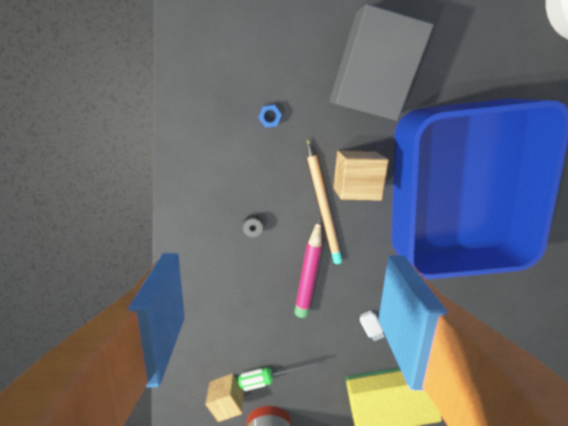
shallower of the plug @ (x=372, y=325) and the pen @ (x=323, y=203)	pen
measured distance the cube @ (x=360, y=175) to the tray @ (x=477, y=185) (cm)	14
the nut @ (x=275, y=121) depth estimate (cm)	33
